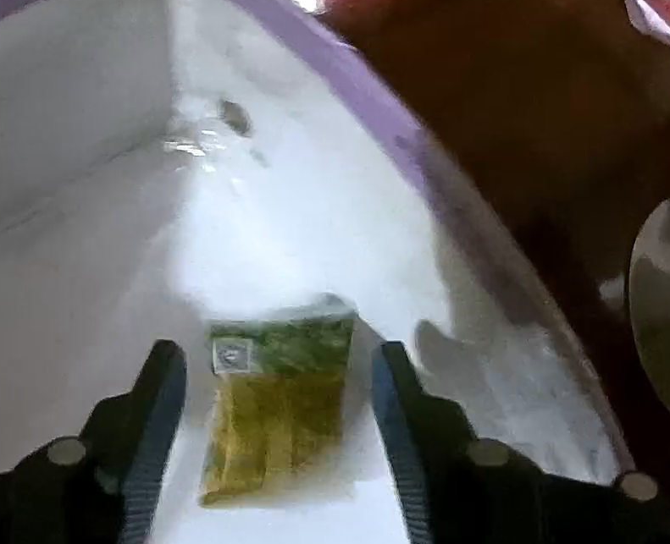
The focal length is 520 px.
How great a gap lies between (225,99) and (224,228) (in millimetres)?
59

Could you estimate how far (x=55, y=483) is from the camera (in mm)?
66

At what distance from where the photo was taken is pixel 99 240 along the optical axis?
0.194m

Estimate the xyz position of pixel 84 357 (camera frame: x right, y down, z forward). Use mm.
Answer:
(-94, 34, 180)

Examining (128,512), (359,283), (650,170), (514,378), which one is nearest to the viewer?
(128,512)

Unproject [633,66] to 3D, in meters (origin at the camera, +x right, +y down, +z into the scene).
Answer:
(0.722, -0.462, 1.014)

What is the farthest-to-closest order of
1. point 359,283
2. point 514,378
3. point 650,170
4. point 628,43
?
point 628,43
point 650,170
point 359,283
point 514,378

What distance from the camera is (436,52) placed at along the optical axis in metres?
0.905

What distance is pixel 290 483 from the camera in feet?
0.590

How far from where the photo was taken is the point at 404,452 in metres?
0.091

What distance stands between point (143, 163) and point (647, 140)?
1.085 meters

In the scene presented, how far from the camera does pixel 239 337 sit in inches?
7.67

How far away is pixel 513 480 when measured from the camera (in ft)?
0.244

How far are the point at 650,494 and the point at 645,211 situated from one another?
999 millimetres

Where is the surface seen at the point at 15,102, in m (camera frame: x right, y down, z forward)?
(-0.099, -0.052, 0.134)

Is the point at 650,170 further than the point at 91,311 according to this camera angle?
Yes

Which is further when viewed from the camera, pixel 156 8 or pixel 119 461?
pixel 156 8

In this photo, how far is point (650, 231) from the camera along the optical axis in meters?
0.843

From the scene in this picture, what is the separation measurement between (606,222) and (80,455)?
0.960m

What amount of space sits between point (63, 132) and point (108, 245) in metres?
0.051

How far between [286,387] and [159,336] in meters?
0.052

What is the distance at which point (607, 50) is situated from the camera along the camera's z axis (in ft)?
3.316

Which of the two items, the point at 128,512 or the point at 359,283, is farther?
the point at 359,283
